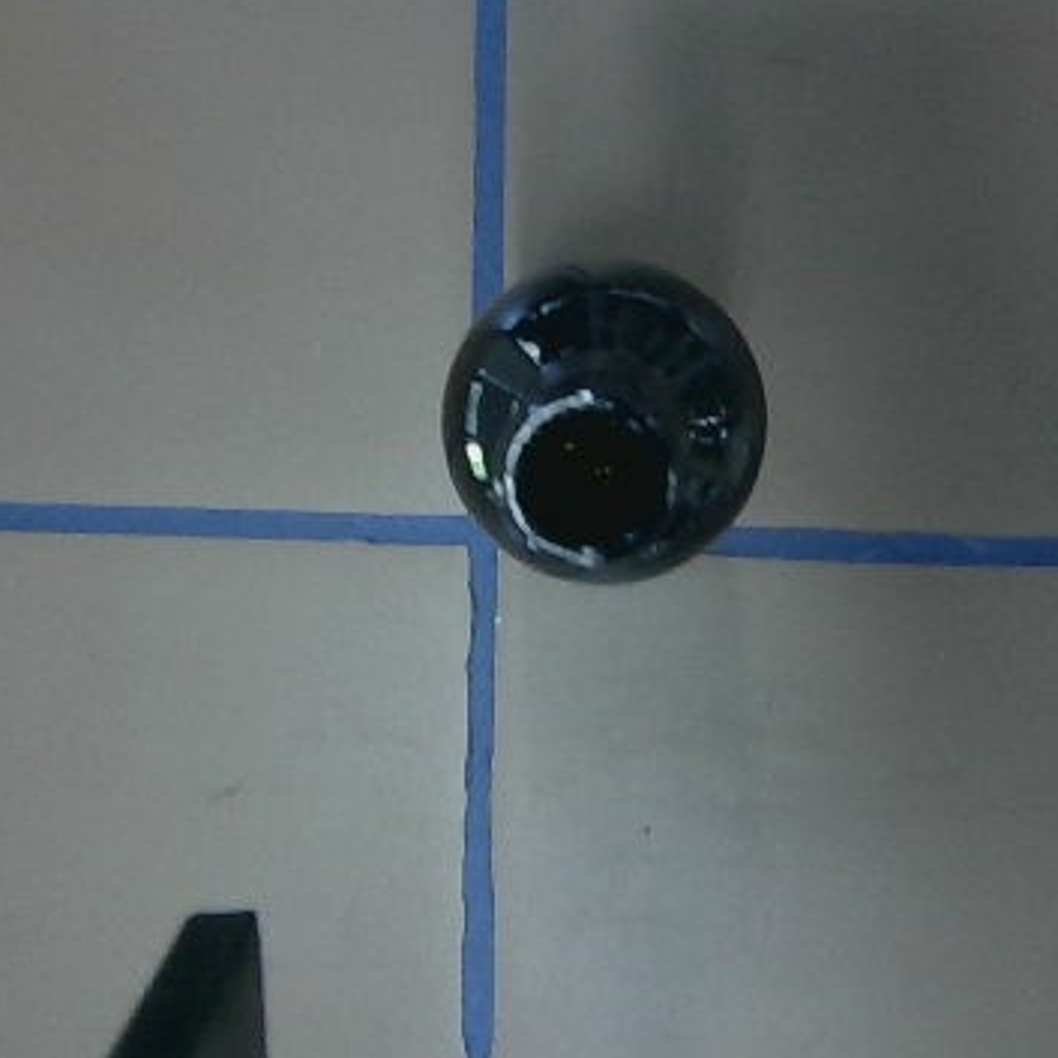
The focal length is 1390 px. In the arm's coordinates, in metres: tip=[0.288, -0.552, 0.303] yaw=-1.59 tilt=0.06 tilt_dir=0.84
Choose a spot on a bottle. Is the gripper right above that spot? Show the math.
Bottle: at (603, 409)
Spot straight below the gripper: (648, 557)
Offset right in the picture ≈ -0.010 m
Offset up in the picture ≈ 0.057 m
Picture right, in the arm's axes = (cos(yaw), sin(yaw)) = (cos(-1.59), sin(-1.59)) = (-0.019, -1.000)
Picture up, in the arm's axes = (-sin(yaw), cos(yaw)) = (1.000, -0.019)
Move = offset right × picture right + offset up × picture up = -0.010 × (-0.019, -1.000) + 0.057 × (1.000, -0.019) = (0.057, 0.009) m
New position = tip + move = (0.288, -0.552) + (0.057, 0.009) = (0.345, -0.543) m
Length of the move = √(0.057² + 0.009²) = 0.058 m
Lined up (within 0.02 m)? 0.058 ≥ 0.02, so no
